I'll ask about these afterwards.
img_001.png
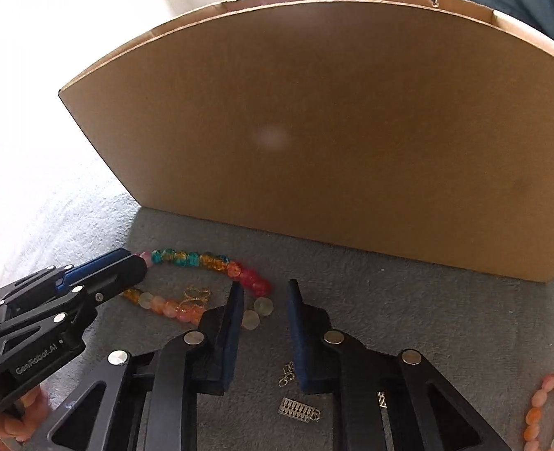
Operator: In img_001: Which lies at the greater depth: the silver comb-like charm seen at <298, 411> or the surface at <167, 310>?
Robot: the surface at <167, 310>
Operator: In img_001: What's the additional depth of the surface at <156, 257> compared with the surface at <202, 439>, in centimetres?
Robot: 5.8 centimeters
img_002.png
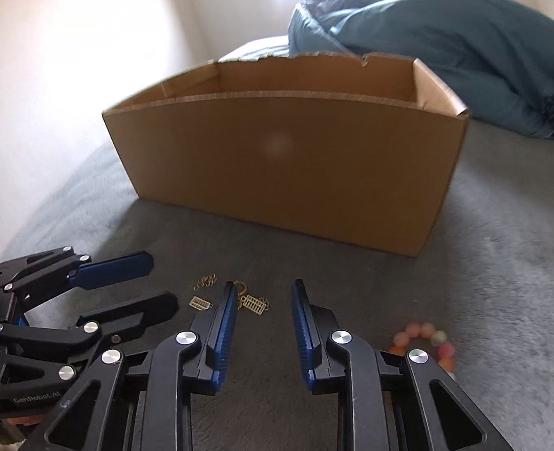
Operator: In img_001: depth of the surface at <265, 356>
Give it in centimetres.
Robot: 9.9 centimeters
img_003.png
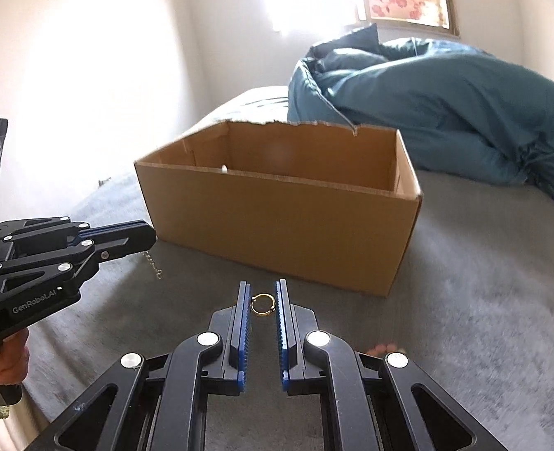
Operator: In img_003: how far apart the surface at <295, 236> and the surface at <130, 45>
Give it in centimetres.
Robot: 168.4 centimeters
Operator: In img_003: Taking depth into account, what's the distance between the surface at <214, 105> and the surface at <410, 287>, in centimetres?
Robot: 220.0 centimeters
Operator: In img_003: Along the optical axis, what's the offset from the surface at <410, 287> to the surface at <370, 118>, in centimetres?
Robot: 24.2 centimeters
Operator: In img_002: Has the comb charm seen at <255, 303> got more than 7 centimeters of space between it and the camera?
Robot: yes
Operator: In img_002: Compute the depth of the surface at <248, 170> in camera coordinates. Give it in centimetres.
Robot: 17.0 centimeters
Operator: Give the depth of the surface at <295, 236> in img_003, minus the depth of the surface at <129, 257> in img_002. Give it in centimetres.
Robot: 8.2 centimeters
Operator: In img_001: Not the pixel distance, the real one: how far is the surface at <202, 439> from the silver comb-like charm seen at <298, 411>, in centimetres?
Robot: 4.6 centimeters
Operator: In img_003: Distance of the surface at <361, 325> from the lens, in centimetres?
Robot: 20.5 centimeters
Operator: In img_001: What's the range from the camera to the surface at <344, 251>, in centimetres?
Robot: 11.9 centimeters
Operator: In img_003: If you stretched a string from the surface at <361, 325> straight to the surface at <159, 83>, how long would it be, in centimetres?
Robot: 181.8 centimeters
